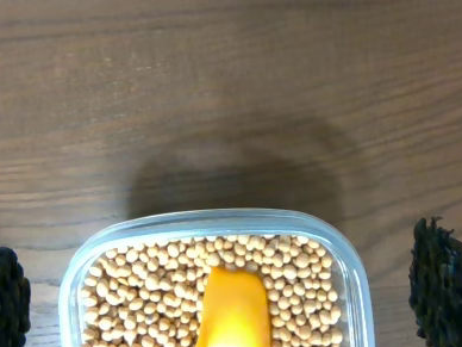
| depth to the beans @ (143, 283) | 21.4 cm. |
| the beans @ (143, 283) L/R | Left. |
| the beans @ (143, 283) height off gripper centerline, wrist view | Down by 9.2 cm. |
